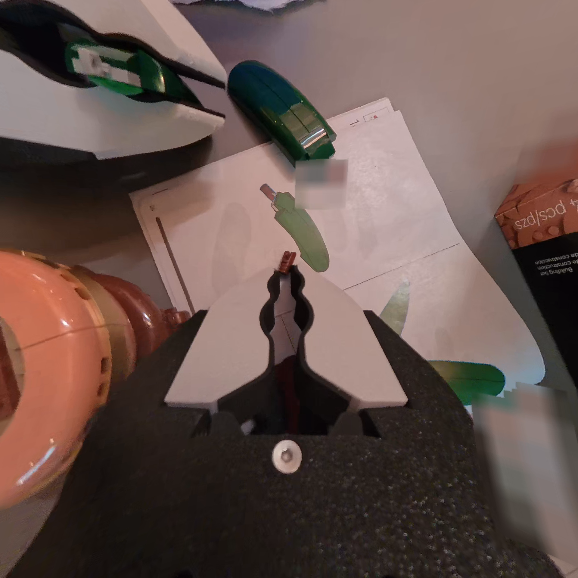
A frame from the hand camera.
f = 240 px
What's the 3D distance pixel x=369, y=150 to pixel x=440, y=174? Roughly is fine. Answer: Around 0.05 meters.
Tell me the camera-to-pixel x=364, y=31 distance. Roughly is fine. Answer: Depth: 0.16 meters.
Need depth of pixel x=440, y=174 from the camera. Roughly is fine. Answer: Somewhere near 0.16 meters.
